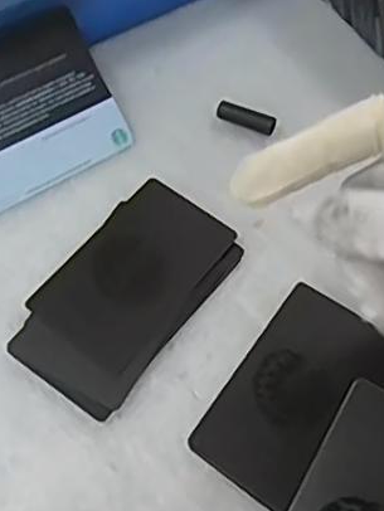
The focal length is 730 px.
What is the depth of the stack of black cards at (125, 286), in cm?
32.0
